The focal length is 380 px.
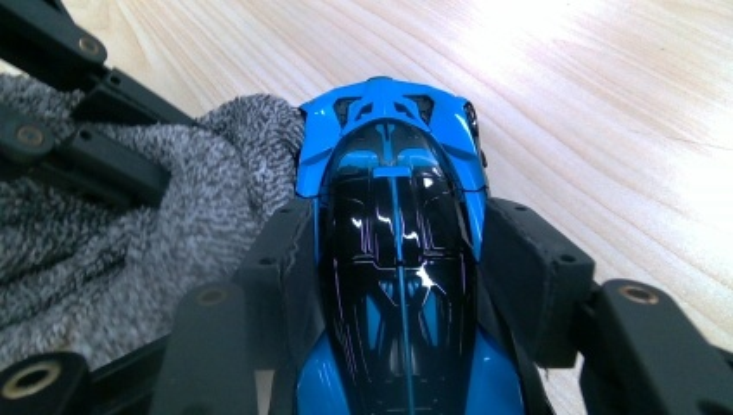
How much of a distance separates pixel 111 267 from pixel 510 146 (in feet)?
0.49

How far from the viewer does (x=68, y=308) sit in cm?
11.1

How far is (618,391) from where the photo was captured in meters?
0.05

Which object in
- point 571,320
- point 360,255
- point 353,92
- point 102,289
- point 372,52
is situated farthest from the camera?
point 372,52

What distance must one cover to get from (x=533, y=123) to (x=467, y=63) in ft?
0.15

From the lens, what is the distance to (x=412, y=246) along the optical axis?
0.289ft

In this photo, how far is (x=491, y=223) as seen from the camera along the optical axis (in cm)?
8.4

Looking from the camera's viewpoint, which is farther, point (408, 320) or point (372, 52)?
point (372, 52)

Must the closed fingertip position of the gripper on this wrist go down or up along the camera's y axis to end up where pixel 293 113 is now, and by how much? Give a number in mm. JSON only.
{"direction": "up", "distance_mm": 41}

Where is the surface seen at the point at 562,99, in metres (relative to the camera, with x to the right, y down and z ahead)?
(0.089, -0.048, 0.168)

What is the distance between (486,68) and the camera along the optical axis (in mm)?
180

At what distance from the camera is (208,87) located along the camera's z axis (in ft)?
0.60

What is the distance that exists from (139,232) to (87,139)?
0.03 meters

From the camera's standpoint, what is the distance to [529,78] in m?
0.18

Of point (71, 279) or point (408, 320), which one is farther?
point (71, 279)

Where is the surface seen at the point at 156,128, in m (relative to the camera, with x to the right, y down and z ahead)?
(-0.067, -0.025, 0.120)

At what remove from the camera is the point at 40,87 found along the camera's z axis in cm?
12.2

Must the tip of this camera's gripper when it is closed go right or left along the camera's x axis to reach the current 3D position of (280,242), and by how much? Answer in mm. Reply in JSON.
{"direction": "left", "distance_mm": 25}

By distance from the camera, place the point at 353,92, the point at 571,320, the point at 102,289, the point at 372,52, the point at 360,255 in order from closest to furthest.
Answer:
the point at 571,320, the point at 360,255, the point at 102,289, the point at 353,92, the point at 372,52

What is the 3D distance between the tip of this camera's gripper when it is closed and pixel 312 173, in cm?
3.0

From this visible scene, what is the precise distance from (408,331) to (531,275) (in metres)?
0.03

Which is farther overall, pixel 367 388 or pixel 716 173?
pixel 716 173

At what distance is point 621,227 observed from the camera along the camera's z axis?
136mm

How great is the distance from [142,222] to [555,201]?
0.14 meters

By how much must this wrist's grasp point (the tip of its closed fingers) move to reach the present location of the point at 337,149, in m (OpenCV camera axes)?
(-0.017, -0.024, 0.002)

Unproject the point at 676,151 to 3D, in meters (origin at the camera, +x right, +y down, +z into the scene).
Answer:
(0.126, -0.023, 0.152)

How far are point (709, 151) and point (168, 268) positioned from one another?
203mm
